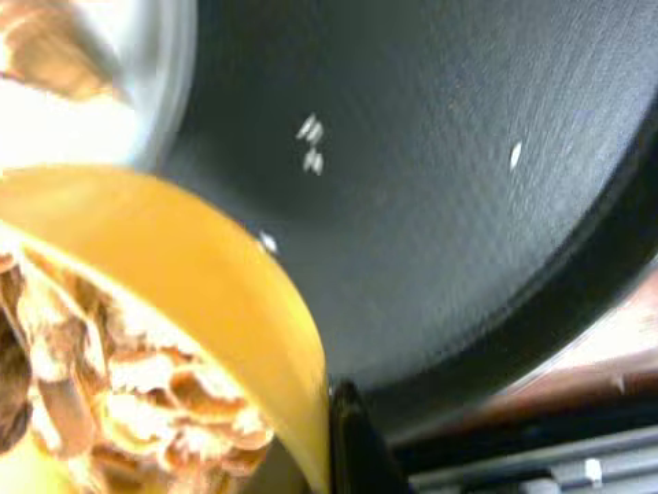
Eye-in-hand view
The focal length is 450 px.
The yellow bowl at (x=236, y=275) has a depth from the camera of 9.1 centimeters.
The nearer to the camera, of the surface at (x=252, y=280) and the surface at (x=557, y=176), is the surface at (x=252, y=280).
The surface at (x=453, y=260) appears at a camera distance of 18.2 centimeters.
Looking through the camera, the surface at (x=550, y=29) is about 14.5 centimeters away.
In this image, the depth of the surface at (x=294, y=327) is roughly 9.7 centimeters.
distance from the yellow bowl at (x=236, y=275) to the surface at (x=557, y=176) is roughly 13.2 centimeters
